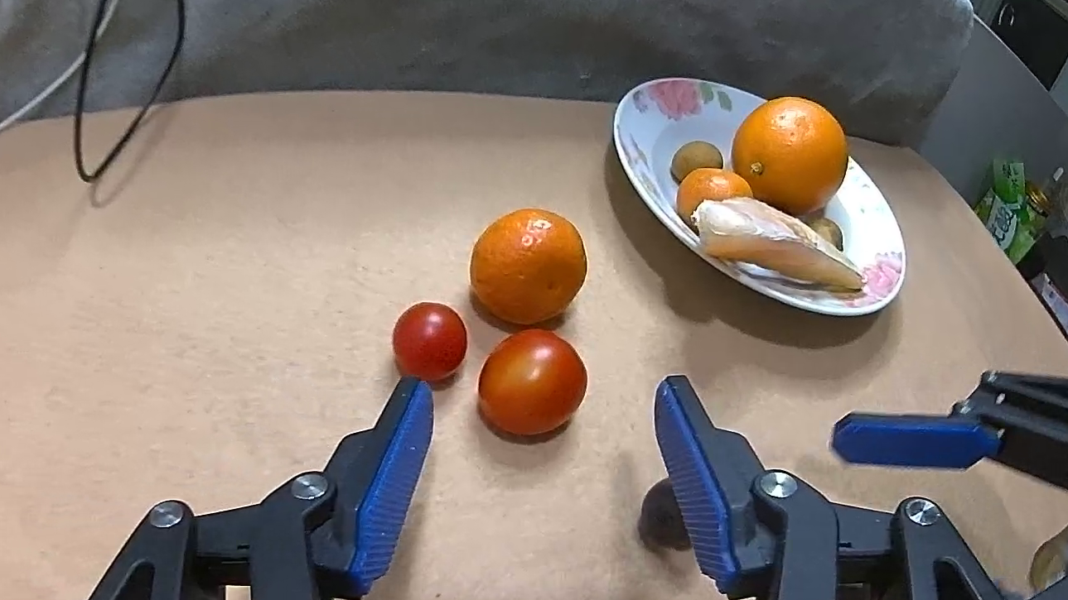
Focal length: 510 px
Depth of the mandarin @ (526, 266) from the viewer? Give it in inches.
6.5 inches

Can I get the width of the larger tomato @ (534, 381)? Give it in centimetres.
3.2 centimetres

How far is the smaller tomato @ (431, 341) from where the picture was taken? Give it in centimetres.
15.1 centimetres

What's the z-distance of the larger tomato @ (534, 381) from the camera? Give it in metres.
0.144 metres

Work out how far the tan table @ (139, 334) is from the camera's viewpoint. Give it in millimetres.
136 millimetres

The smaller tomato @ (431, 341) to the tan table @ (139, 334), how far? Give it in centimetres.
10.9 centimetres

